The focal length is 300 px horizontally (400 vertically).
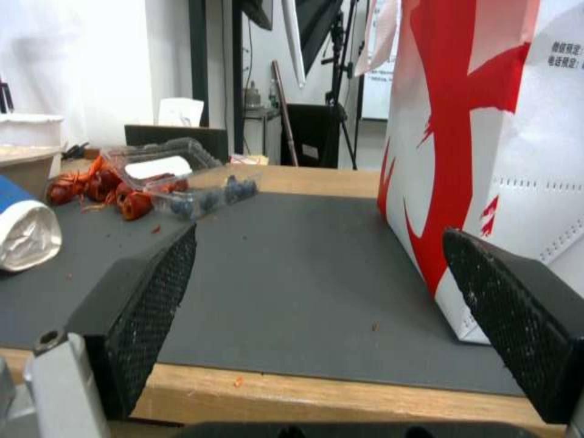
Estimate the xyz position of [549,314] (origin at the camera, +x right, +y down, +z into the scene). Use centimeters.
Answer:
(6.5, 1.8, 7.4)

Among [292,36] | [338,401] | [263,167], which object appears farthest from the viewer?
[292,36]

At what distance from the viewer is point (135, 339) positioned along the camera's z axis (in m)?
0.079

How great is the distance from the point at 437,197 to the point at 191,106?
0.643m

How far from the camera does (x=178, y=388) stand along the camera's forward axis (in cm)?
17.9

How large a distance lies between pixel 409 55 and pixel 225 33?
3.181 feet

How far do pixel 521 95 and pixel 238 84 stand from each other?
124.2 centimetres

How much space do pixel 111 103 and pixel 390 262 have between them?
789mm

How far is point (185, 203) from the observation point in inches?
16.61

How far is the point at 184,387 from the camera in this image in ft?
0.587

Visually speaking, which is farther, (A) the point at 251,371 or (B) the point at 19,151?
(B) the point at 19,151

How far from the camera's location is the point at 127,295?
0.262 ft

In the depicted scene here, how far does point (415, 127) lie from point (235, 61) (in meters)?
1.101

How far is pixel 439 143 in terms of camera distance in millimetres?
260

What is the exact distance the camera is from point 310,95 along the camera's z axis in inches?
103.93

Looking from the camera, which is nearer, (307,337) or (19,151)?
(307,337)

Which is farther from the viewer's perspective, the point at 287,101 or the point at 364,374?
the point at 287,101

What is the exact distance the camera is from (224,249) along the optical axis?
0.347m

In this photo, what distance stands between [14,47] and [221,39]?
59.4cm

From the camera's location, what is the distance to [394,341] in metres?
0.227

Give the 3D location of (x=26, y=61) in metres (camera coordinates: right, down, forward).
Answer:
(-0.718, -0.319, 0.781)

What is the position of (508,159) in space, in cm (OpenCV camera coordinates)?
(14.2, -2.9, 19.2)

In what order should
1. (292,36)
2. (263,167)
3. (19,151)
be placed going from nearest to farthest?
(19,151) < (263,167) < (292,36)
